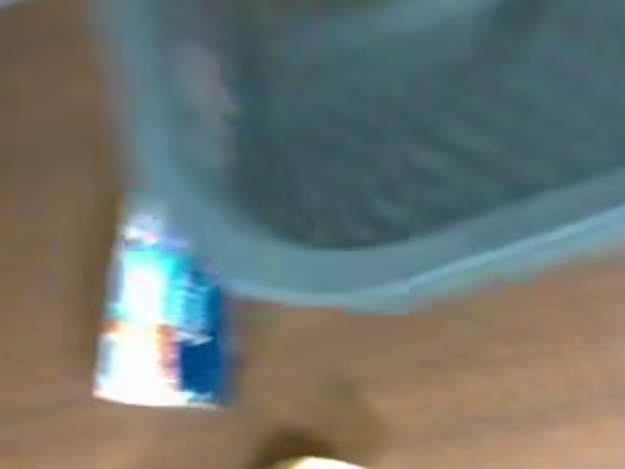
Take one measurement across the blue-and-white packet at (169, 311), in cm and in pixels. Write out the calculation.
Actual size ≈ 8.1 cm
Edge pixels: (108, 304), (226, 318)
Size in pixels = sqrt((226 - 108)^2 + (318 - 304)^2) = 119 px
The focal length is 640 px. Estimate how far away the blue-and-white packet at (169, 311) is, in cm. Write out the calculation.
Distance = focal length * actual size / size in pixels = 640 * 8.1 / 119 = 43.6 cm
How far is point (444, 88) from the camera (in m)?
0.472
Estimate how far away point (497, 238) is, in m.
0.187
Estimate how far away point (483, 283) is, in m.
0.463
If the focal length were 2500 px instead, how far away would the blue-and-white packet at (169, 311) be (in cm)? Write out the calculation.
Distance = focal length * actual size / size in pixels = 2500 * 8.1 / 119 = 170.2 cm
